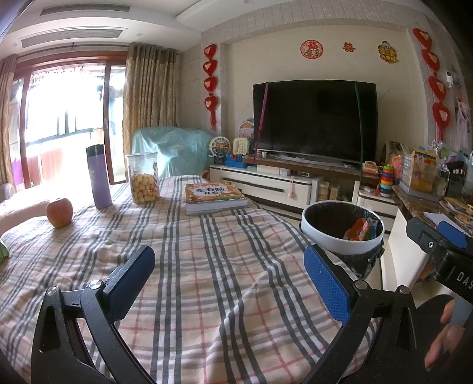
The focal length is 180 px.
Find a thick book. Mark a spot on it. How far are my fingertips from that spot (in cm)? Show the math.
Where the fingertips would meet: at (227, 241), depth ≈ 13.1 cm
Thick book: at (204, 198), depth ≈ 48.6 cm
Forward = object depth - fingertip depth = 48.6 - 13.1 = 35.5 cm
Right of the fingertips ≈ -6.3 cm
Down from the fingertips ≈ -2.5 cm
Total distance = sqrt(forward^2 + right^2 + down^2) = sqrt(35.5^2 + (-6.3)^2 + (-2.5)^2) = 36.1 cm
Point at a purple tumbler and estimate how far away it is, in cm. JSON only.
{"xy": [96, 154], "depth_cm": 43.9}
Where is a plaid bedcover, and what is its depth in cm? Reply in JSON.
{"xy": [229, 305], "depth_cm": 19.5}
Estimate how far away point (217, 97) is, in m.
2.09
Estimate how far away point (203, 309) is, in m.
0.19
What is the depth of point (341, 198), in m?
1.40
